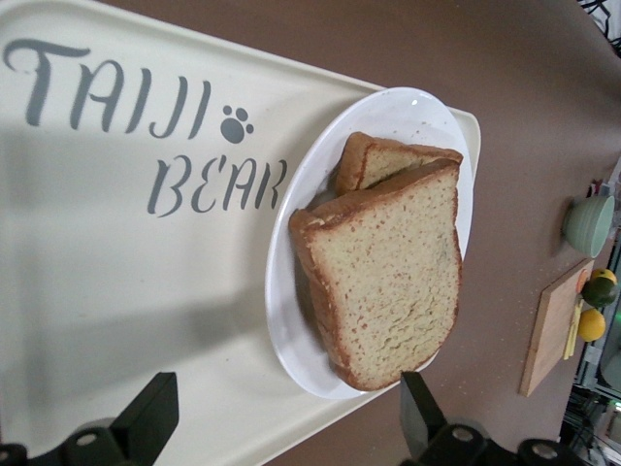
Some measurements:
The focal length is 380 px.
range offset the plate at 296,325 behind the spot at 154,110 ... 6.6 centimeters.
the tray at 98,273 depth ... 17.1 centimeters.
distance between the spot at 154,110 and the tray at 98,273 ... 7.9 centimeters.
the spot at 209,38 camera depth ... 17.6 centimeters.
the spot at 59,189 or the spot at 271,61 in front ... The spot at 59,189.
camera depth of the spot at 237,394 ... 24.5 centimeters.
